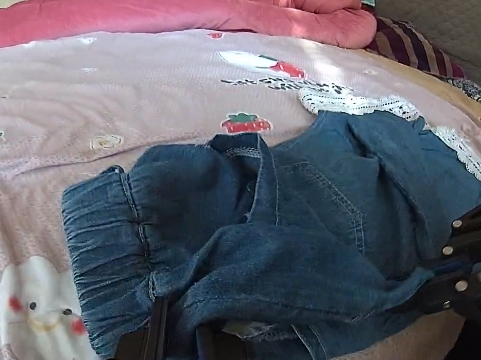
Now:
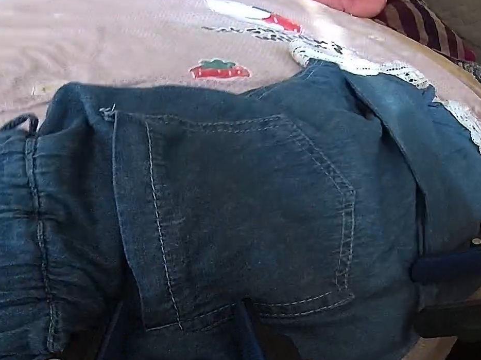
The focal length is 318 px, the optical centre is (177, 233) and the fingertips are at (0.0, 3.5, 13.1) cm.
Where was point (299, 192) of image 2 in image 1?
[323, 218]
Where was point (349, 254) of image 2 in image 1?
[362, 260]
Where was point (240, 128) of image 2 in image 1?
[278, 173]
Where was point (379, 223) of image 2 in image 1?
[382, 237]
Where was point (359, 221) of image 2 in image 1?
[367, 235]
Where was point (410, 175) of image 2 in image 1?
[404, 200]
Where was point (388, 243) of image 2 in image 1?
[391, 252]
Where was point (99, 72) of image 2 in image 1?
[145, 129]
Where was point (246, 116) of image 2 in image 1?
[281, 163]
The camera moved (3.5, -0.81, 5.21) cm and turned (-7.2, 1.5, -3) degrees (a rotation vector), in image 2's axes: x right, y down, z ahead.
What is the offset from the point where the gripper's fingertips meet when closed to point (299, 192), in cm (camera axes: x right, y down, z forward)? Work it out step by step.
In image 1: (323, 218)
Lens distortion: too large to triangulate
Depth by eye ~ 13.1 cm
Right of the camera ~ 5.4 cm
Down from the camera ~ -1.8 cm
Offset = (right, down, depth) - fingertips = (5.4, -1.8, 13.1) - (0.0, 3.5, 13.1) = (5.4, -5.3, 0.0) cm
If I closed now, would that point be between the fingertips? no
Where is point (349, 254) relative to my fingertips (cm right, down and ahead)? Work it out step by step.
In image 1: (362, 260)
Lens distortion: too large to triangulate
Depth by eye ~ 12.4 cm
Right of the camera ~ 7.6 cm
Down from the camera ~ 0.9 cm
Offset = (right, down, depth) - fingertips = (7.6, 0.9, 12.4) - (0.0, 3.5, 13.1) = (7.6, -2.6, -0.7) cm
If I closed now, would that point be between the fingertips? no
